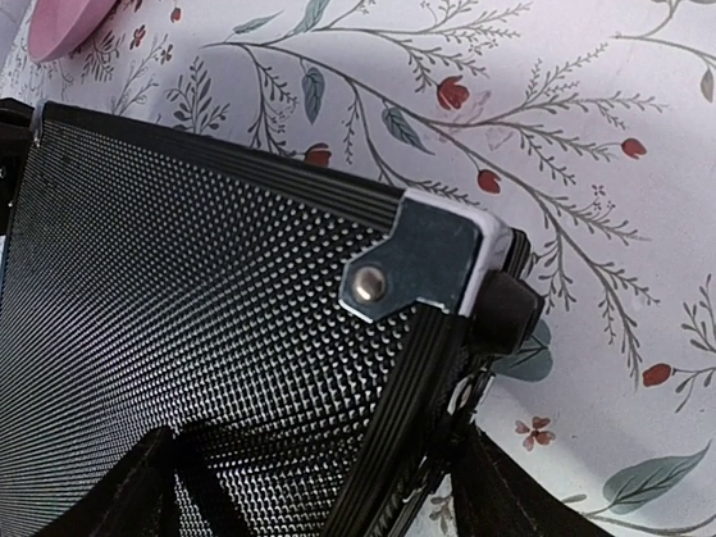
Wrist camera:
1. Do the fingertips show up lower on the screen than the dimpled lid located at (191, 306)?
yes
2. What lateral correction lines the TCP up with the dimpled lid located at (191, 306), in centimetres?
2.7 left
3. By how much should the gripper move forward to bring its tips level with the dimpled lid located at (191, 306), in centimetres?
1.4
